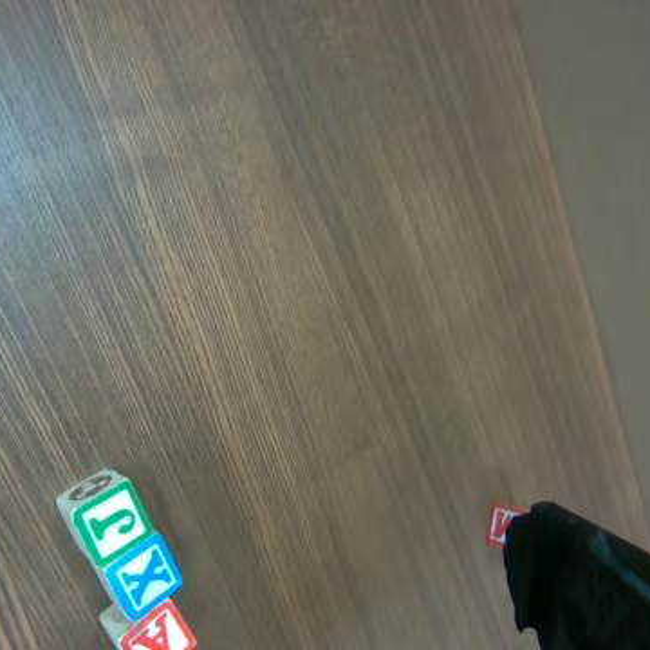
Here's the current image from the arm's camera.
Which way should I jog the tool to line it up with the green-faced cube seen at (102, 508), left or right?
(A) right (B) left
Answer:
B
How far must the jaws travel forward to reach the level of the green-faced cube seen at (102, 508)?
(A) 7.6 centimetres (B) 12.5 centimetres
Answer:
B
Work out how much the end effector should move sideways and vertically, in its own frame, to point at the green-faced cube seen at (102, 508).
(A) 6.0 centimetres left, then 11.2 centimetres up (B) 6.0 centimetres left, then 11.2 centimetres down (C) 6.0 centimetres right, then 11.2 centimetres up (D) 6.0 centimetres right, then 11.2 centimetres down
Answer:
B
